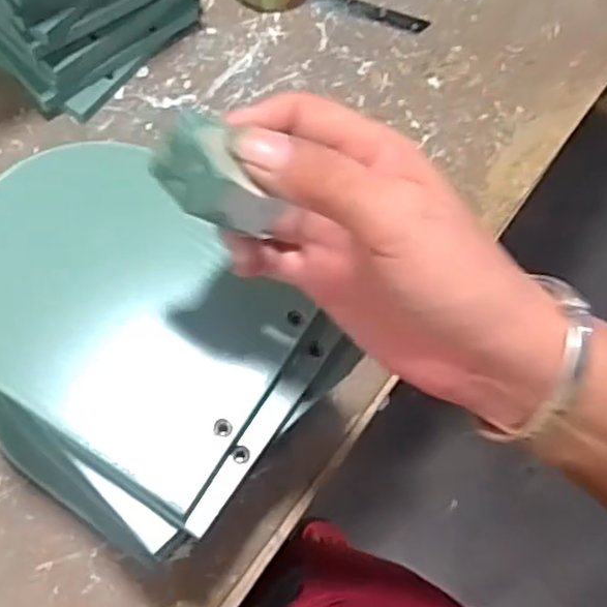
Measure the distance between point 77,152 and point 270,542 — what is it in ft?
0.863

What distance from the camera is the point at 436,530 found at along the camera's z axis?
4.631 ft

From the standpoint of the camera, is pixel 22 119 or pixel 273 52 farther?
pixel 273 52

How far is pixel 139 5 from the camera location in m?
0.532

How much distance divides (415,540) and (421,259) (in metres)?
1.276

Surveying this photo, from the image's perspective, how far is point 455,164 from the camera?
0.584 meters

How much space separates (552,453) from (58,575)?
0.296 m

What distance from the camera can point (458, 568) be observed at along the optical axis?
1397 mm

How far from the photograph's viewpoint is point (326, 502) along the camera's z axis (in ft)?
4.536

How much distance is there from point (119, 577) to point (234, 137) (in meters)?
0.303

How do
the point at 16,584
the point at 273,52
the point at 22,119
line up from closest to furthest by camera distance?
the point at 16,584, the point at 22,119, the point at 273,52

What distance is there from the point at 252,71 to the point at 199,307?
31.2cm

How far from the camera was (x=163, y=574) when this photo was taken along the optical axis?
1.401ft

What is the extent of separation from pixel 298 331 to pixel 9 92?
0.356 meters

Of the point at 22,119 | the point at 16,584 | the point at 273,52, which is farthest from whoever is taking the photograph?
the point at 273,52

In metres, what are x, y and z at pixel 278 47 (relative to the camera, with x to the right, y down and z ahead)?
(-0.024, -0.211, 0.608)

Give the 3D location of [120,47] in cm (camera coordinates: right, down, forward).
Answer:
(-14.2, -19.6, 54.8)

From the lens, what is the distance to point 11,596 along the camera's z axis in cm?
40.9

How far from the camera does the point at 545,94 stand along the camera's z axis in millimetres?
625

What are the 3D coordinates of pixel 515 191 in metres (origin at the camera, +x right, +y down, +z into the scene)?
(0.157, -0.084, 0.580)

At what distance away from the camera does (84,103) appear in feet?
1.792

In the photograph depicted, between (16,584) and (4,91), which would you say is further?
(4,91)
